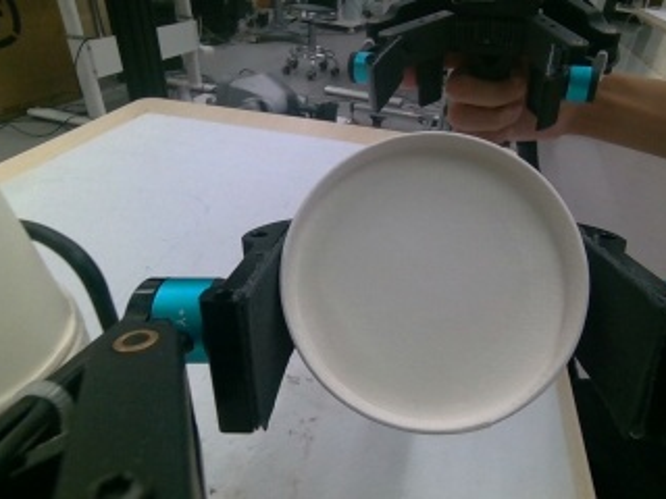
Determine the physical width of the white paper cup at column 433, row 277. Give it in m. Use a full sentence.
The span of the white paper cup at column 433, row 277 from edge to edge is 0.059 meters.
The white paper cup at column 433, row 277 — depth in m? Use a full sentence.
Looking through the camera, the white paper cup at column 433, row 277 is about 0.090 meters away.
